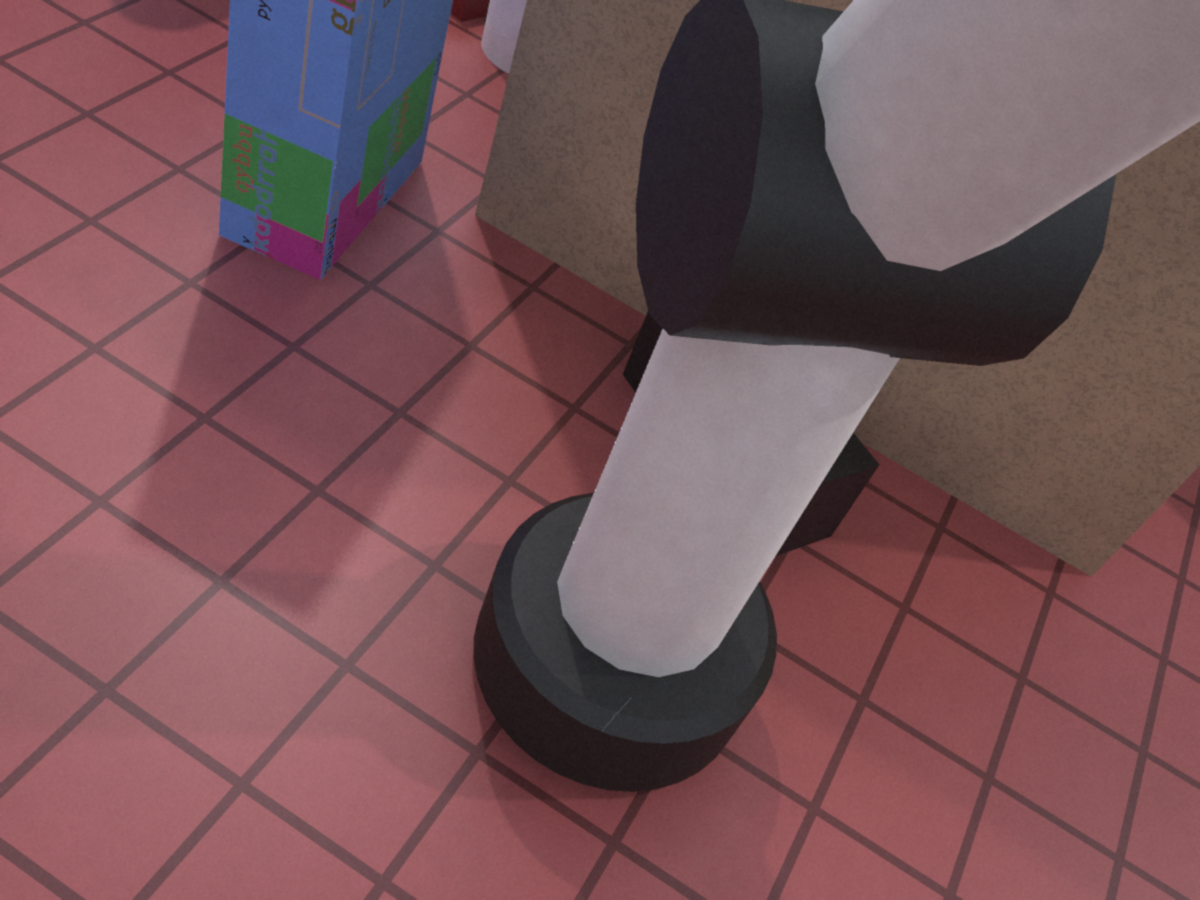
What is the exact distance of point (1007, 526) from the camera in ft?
1.408

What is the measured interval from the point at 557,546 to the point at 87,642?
0.122 m

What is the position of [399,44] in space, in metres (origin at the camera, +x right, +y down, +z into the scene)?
(-0.065, -0.131, 0.392)

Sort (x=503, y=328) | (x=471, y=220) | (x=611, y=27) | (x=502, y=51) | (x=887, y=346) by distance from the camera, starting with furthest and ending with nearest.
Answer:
(x=502, y=51)
(x=471, y=220)
(x=503, y=328)
(x=611, y=27)
(x=887, y=346)

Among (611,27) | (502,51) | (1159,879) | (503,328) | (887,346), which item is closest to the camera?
(887,346)

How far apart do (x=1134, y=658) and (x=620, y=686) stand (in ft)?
0.659

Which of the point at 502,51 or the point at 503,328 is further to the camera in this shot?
the point at 502,51

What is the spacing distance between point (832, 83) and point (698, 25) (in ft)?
0.130

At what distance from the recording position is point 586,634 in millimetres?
304

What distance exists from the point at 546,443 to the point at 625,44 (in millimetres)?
131

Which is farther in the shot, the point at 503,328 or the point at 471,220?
the point at 471,220

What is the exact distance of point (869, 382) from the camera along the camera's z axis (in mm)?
234

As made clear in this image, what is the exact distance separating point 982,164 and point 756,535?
0.376ft

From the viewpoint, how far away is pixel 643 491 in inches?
10.48

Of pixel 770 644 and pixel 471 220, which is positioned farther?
pixel 471 220

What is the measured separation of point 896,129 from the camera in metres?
0.175

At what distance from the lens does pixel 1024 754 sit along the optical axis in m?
0.366

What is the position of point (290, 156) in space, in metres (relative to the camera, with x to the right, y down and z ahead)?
(-0.098, -0.093, 0.386)

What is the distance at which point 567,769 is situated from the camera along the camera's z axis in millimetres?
313

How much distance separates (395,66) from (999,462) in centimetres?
24.2

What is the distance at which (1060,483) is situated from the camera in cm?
40.8

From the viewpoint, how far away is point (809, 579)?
389 millimetres

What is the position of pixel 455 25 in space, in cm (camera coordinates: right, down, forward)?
(-6.5, -19.2, 54.9)
